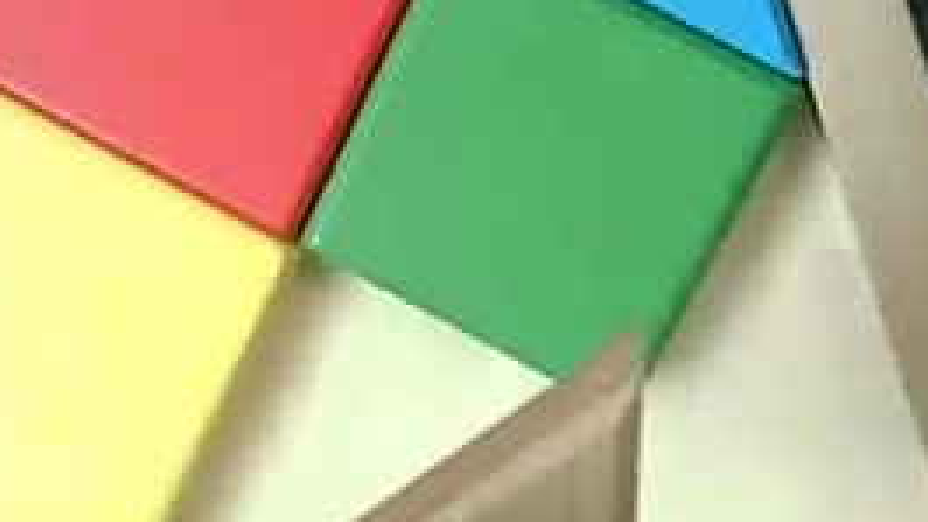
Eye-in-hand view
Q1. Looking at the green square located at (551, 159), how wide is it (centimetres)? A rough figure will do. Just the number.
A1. 3

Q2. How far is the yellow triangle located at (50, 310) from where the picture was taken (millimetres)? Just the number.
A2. 161

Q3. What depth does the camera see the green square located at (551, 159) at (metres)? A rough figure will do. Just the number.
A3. 0.15

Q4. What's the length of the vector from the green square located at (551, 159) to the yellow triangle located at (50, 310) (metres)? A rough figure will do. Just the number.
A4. 0.05

